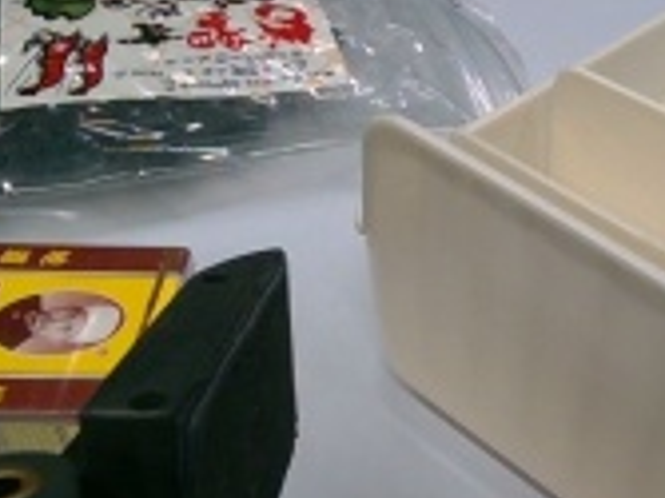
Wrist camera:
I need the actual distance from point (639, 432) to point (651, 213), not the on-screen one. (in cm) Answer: Roughly 9.6cm in a straight line.
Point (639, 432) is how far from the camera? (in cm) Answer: Approximately 15.7cm.
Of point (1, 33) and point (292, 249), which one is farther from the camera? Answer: It's point (1, 33).
